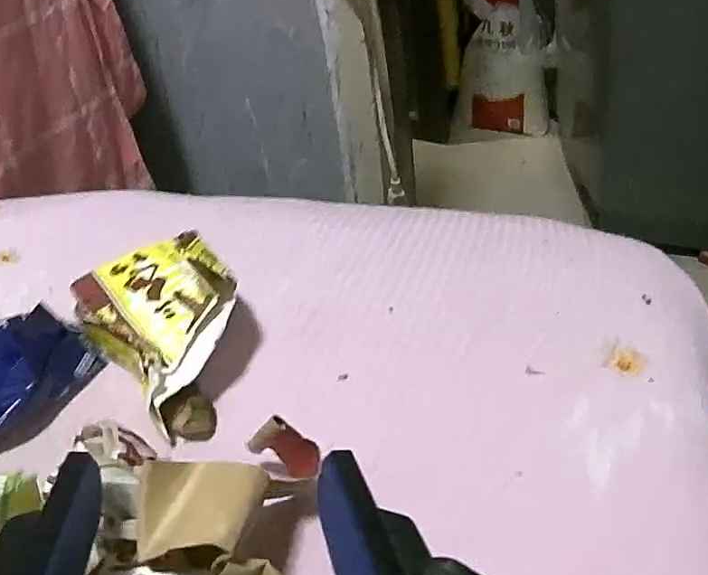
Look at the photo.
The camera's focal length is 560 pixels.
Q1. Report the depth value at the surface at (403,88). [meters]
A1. 0.699 meters.

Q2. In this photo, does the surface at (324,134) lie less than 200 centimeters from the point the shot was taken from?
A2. Yes.

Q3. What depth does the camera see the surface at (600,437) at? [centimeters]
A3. 13.8 centimeters.

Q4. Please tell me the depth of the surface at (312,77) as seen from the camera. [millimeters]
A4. 589 millimeters.

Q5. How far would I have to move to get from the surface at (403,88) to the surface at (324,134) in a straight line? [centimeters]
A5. 14.8 centimeters.

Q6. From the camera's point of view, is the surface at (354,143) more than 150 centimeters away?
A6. No.

